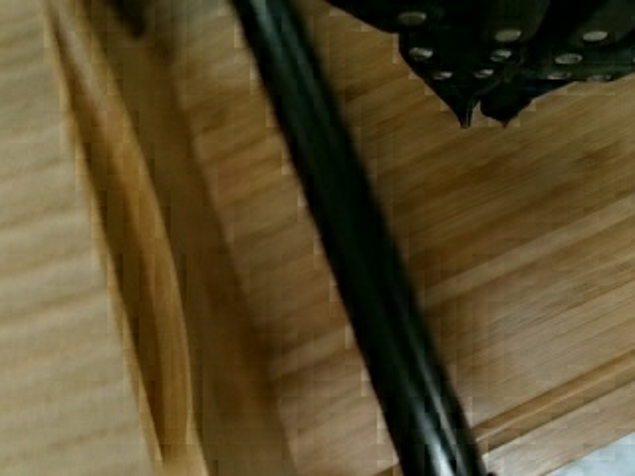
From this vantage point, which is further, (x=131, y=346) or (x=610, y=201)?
(x=610, y=201)

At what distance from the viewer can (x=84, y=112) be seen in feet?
0.575

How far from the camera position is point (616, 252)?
230 mm

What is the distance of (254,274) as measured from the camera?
250mm

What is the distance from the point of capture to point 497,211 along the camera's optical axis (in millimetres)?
242

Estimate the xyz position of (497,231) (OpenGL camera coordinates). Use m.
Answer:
(0.072, 0.003, -0.240)

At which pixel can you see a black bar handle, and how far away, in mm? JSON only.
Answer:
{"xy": [360, 258], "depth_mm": 183}

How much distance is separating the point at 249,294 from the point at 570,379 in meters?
0.127

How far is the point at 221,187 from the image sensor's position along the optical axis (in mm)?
261

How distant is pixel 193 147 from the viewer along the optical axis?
0.858ft

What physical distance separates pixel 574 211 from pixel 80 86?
0.181 meters

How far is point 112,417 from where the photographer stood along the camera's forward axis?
0.786ft

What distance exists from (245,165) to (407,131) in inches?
2.78

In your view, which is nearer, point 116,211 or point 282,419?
point 116,211

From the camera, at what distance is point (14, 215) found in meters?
0.266

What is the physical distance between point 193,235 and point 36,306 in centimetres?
9.1

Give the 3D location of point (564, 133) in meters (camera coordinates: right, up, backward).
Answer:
(0.102, 0.043, -0.246)
